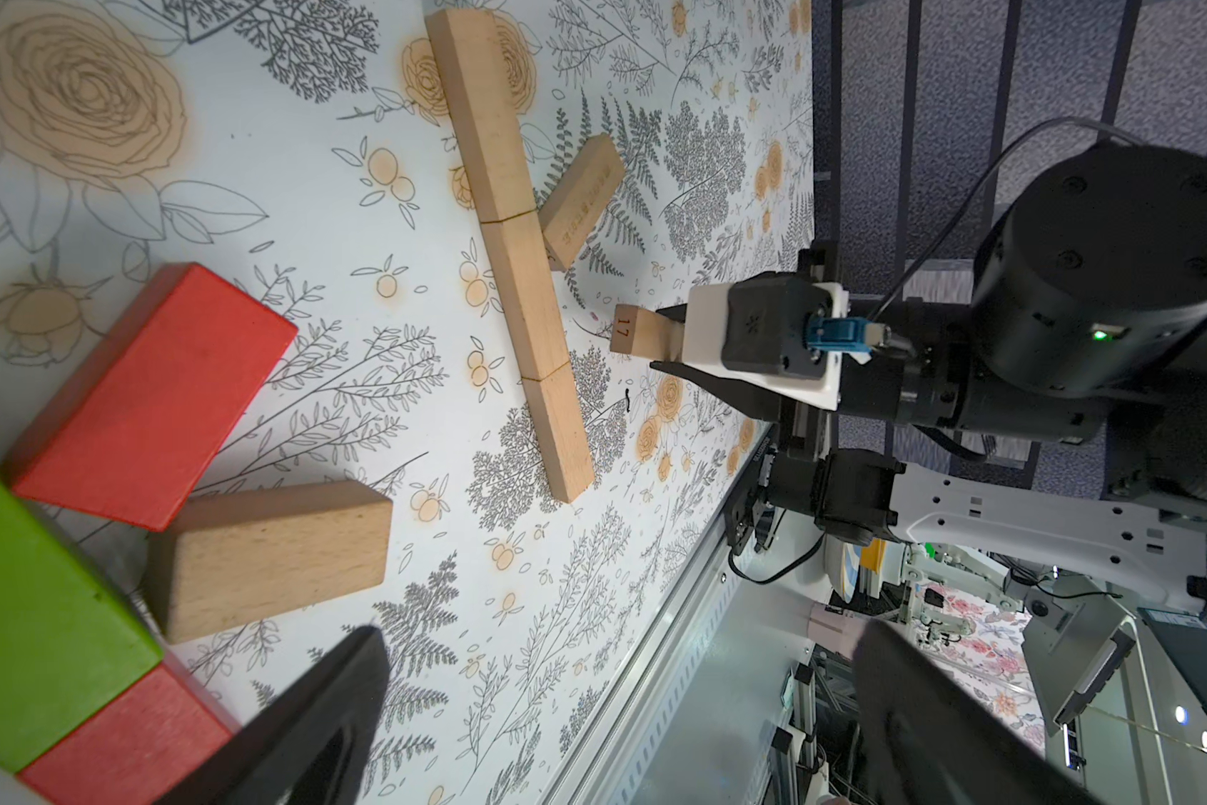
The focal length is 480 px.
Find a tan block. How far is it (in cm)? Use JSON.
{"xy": [256, 553], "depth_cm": 13.9}
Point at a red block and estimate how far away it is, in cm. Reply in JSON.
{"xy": [113, 455], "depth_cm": 11.3}
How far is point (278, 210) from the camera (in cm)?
15.8
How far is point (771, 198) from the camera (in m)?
0.51
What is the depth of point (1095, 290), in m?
0.15
